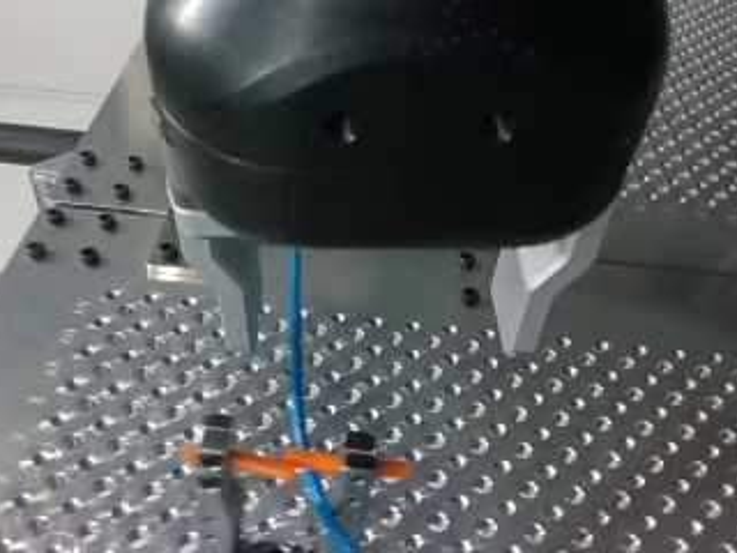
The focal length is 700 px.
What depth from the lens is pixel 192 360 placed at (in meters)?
0.338

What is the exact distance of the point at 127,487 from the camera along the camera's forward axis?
0.286m

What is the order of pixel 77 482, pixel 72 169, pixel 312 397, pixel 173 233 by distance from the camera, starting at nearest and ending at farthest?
pixel 77 482, pixel 312 397, pixel 173 233, pixel 72 169

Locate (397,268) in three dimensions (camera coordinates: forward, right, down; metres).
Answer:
(0.403, 0.016, -0.005)

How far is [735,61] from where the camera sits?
646 millimetres

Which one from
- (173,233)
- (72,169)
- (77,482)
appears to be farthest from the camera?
(72,169)

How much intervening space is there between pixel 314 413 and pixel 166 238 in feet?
0.463

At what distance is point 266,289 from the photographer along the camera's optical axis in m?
0.381

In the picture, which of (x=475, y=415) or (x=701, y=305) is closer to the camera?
(x=475, y=415)

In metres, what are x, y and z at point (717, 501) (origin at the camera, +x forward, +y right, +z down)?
(0.315, 0.153, 0.099)

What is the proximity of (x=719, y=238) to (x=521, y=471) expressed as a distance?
23.5cm

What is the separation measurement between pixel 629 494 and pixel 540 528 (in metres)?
0.047

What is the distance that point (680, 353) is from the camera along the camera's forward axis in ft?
1.250

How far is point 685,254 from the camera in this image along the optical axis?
440mm

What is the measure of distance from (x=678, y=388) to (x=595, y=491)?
0.276ft

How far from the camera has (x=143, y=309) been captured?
1.177 feet

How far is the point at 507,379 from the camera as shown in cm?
35.4

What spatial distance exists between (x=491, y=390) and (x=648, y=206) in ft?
0.667

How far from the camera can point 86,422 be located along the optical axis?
1.004 ft

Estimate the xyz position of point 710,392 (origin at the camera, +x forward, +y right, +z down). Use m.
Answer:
(0.361, 0.171, 0.059)

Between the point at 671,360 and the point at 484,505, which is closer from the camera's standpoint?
the point at 484,505

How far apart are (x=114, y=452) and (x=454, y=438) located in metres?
0.152

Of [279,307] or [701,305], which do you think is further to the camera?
[701,305]
